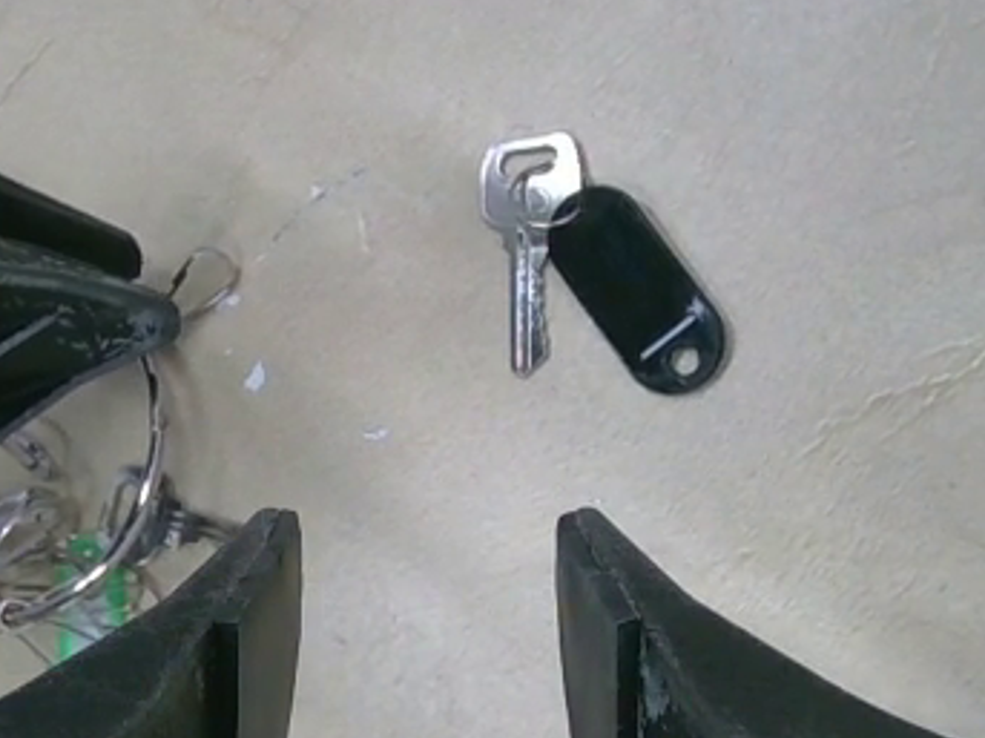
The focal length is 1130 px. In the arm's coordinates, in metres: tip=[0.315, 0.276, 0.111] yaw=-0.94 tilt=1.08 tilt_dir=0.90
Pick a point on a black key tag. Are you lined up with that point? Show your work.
Black key tag: at (641, 297)
Spot straight below the gripper: (640, 539)
Error right in the picture ≈ 0.004 m
Error up in the picture ≈ 0.049 m
Picture right, in the arm's axes = (cos(yaw), sin(yaw)) = (cos(-0.94), sin(-0.94)) = (0.590, -0.808)
Picture up, in the arm's axes = (-sin(yaw), cos(yaw)) = (0.808, 0.590)
Move = error right * picture right + error up * picture up = 0.004 * (0.590, -0.808) + 0.049 * (0.808, 0.590) = (0.042, 0.026) m
Target = tip + move = (0.315, 0.276) + (0.042, 0.026) = (0.357, 0.302) m
Distance to move = sqrt(0.042^2 + 0.026^2) = 0.049 m
Lined up (within 0.02 m)? 0.049 >= 0.02, so no
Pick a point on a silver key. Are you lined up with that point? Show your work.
Silver key: at (526, 179)
Spot straight below the gripper: (640, 539)
Error right in the picture ≈ -0.022 m
Error up in the picture ≈ 0.079 m
Picture right, in the arm's axes = (cos(yaw), sin(yaw)) = (cos(-0.94), sin(-0.94)) = (0.590, -0.808)
Picture up, in the arm's axes = (-sin(yaw), cos(yaw)) = (0.808, 0.590)
Move = error right * picture right + error up * picture up = -0.022 * (0.590, -0.808) + 0.079 * (0.808, 0.590) = (0.051, 0.064) m
Target = tip + move = (0.315, 0.276) + (0.051, 0.064) = (0.366, 0.340) m
Distance to move = sqrt(0.051^2 + 0.064^2) = 0.082 m
Lined up (within 0.02 m)? 0.082 >= 0.02, so no
